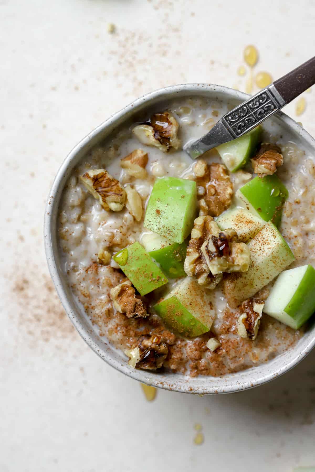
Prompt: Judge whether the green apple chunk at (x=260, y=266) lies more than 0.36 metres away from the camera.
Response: no

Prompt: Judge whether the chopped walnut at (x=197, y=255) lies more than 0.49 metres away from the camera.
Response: no

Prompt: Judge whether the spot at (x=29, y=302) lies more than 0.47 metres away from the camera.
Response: no

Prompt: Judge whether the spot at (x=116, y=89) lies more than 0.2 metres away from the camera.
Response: yes

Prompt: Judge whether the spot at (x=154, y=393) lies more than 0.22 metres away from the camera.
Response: yes

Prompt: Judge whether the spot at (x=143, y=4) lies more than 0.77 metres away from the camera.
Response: no

